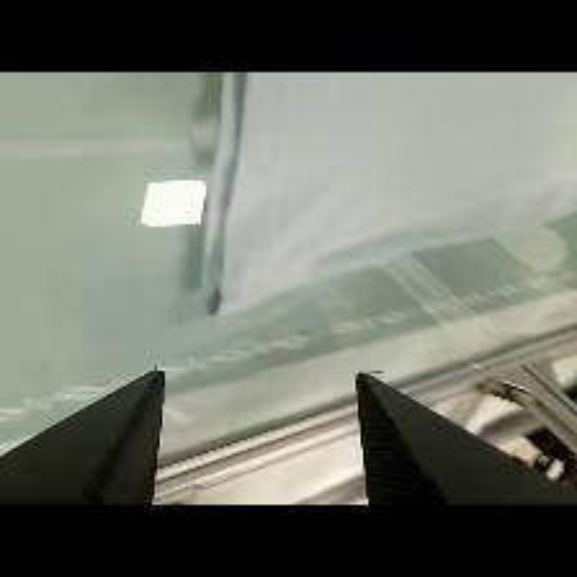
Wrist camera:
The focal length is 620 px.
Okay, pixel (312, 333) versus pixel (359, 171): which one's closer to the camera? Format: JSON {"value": "pixel (359, 171)"}
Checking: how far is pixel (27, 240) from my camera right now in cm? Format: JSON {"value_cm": 20.2}
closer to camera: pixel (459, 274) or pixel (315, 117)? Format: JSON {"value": "pixel (315, 117)"}
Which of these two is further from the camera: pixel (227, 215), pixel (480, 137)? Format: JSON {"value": "pixel (480, 137)"}
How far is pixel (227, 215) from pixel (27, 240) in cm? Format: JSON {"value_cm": 7.5}
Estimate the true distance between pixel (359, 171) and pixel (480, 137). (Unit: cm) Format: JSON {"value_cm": 7.2}
